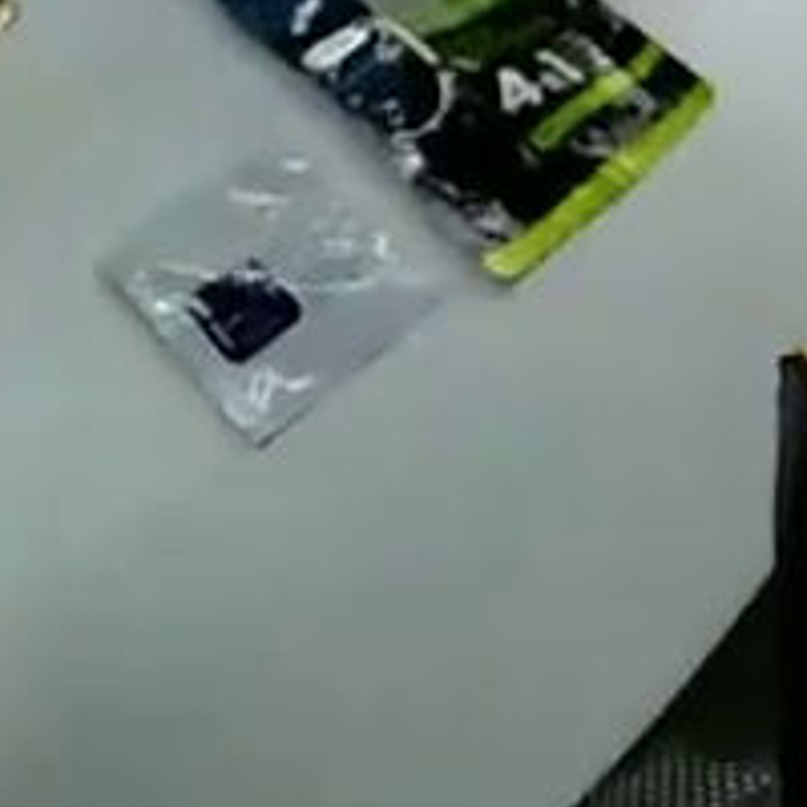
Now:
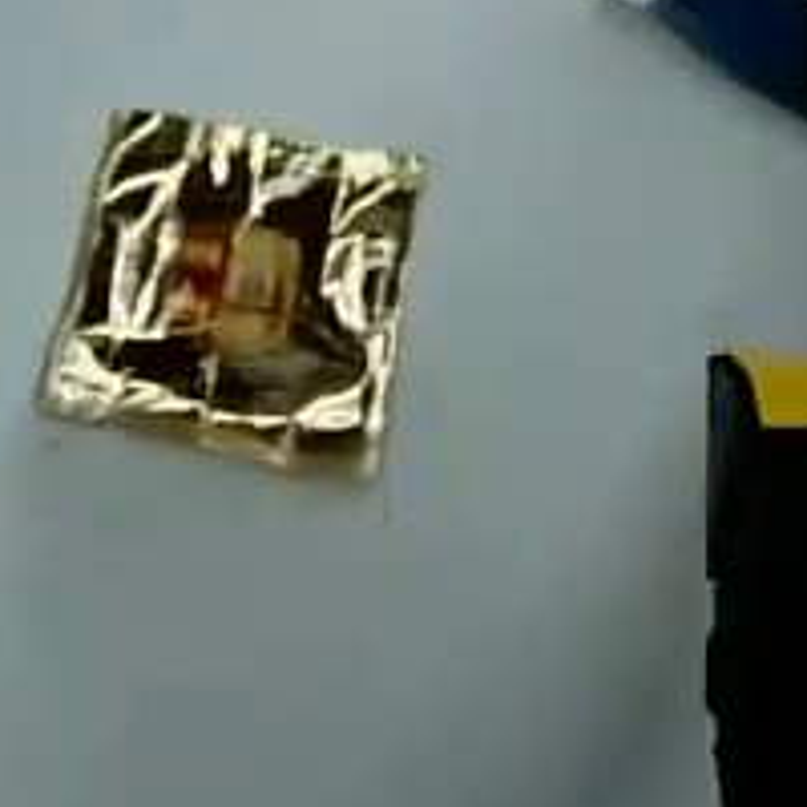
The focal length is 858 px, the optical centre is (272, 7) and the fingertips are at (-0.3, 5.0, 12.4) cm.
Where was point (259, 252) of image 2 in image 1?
out of view
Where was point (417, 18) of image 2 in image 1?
out of view
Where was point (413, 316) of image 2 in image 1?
out of view
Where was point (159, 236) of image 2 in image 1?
out of view
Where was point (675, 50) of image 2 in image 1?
[209, 5]
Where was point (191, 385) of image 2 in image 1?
out of view
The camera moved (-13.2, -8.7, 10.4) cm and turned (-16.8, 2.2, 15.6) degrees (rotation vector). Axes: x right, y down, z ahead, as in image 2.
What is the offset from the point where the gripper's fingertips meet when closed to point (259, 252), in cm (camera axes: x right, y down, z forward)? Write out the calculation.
Same point in image 1: out of view, so can't triangulate
Estimated depth ~ 15.7 cm
Right of the camera = (x - centre x) * depth / focal length = (259 - 272) * 15.7 / 858 = -0.2 cm
Down from the camera = (y - centre y) * depth / focal length = (252 - 7) * 15.7 / 858 = 4.5 cm
From the fingertips = (right, down, depth) - fingertips = (-0.2, 4.5, 15.7) - (-0.3, 5.0, 12.4) = (0.1, -0.5, 3.3) cm
Would closing now pinch that exact spot? no
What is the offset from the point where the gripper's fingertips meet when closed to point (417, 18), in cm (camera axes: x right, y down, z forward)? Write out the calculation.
Same point in image 1: out of view, so can't triangulate
Estimated depth ~ 18.2 cm
Right of the camera = (x - centre x) * depth / focal length = (417 - 272) * 18.2 / 858 = 3.1 cm
Down from the camera = (y - centre y) * depth / focal length = (18 - 7) * 18.2 / 858 = 0.2 cm
From the fingertips = (right, down, depth) - fingertips = (3.1, 0.2, 18.2) - (-0.3, 5.0, 12.4) = (3.4, -4.8, 5.8) cm
Would closing now pinch that exact spot? no
